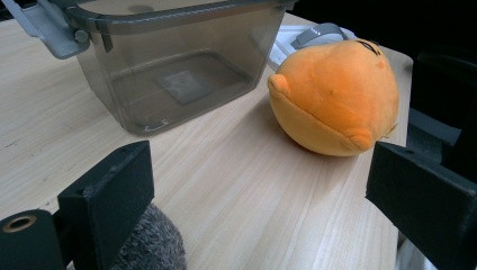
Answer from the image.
How about the plush, does it exceed 6.9 inches across?
nope
how far the grey latch located at (41, 19) from the plush located at (333, 91)
Measure in inches. Round it. Spell it out.
nine inches
From this vantage point, how far off is the container? Measure in inches. Round it. Spell it out.
eight inches
